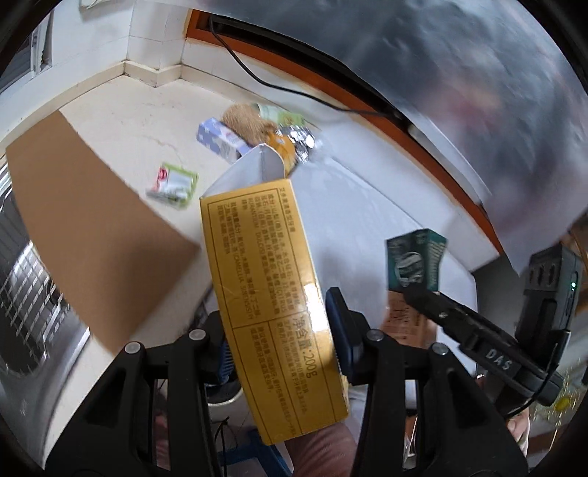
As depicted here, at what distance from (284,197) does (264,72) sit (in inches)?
16.83

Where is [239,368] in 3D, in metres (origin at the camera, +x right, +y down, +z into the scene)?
(-0.017, 0.046, 0.066)

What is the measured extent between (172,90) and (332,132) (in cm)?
37.2

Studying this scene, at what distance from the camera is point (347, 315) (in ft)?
0.262

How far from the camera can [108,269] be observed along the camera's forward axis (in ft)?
0.608

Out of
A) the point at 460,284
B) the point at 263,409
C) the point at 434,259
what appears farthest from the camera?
the point at 460,284

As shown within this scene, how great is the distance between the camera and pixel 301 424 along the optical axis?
0.063 m

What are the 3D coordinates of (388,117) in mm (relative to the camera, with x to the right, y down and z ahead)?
(190, -220, 358)

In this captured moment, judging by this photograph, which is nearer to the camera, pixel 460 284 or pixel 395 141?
pixel 395 141

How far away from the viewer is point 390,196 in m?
0.471

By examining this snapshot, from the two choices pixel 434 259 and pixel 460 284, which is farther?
pixel 460 284

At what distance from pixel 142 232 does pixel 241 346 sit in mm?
221

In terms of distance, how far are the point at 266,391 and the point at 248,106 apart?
362 millimetres

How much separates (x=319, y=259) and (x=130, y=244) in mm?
246

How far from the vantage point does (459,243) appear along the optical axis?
1.536ft

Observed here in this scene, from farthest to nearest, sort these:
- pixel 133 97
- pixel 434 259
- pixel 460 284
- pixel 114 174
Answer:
pixel 460 284, pixel 133 97, pixel 114 174, pixel 434 259

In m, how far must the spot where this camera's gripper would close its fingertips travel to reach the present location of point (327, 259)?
0.201

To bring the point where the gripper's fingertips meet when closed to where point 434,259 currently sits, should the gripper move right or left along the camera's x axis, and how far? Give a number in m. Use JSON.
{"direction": "right", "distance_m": 0.132}

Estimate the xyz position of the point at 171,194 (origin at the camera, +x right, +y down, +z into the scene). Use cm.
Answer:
(-15.3, -5.2, 26.6)

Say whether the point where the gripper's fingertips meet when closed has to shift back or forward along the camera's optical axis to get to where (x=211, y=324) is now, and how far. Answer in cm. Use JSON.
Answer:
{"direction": "back", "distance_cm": 5.3}

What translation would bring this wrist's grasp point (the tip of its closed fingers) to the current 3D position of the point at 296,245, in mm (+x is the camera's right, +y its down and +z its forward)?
(3, -31, -53)

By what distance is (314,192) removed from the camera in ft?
1.258

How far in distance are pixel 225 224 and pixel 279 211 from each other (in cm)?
1.9

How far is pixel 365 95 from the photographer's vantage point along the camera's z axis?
0.361 meters

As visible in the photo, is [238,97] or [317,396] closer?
[317,396]

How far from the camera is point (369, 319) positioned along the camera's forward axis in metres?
0.298

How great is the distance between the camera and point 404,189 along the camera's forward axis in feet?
1.462
